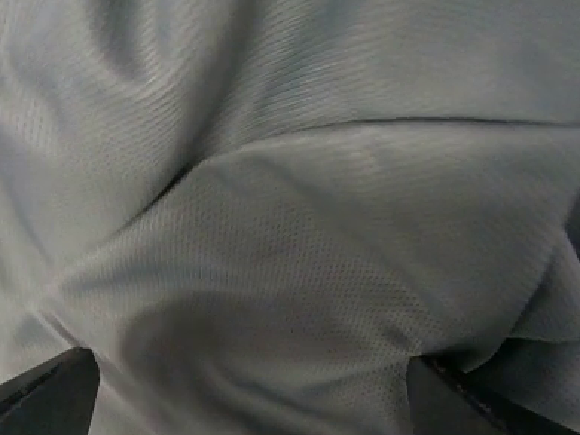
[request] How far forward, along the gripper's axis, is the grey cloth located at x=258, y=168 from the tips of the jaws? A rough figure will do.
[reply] Estimated 2 centimeters.
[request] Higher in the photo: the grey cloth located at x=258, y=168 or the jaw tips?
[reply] In the photo, the grey cloth located at x=258, y=168 appears higher than the jaw tips.
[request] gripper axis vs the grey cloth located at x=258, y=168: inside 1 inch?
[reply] No.
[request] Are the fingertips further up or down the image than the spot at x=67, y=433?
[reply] In the image, the fingertips appear further up.
